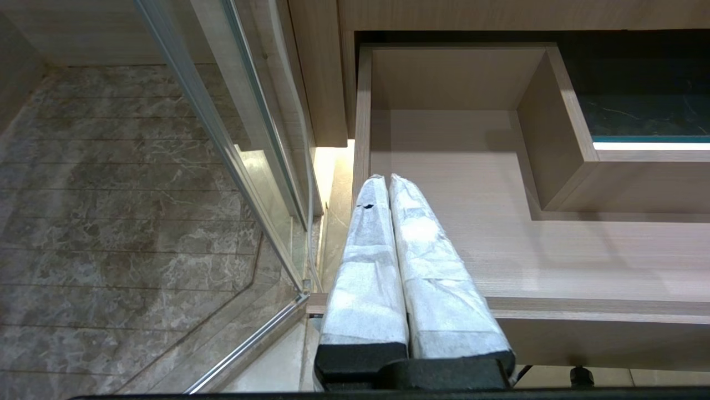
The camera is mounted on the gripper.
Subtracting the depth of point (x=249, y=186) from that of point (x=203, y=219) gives thirty-nine centimetres.
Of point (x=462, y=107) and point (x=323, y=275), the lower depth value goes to point (x=462, y=107).
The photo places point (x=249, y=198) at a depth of thirty-seven centimetres.
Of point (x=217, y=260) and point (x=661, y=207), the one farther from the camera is point (x=217, y=260).
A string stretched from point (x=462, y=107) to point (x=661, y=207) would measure thirty-one centimetres.
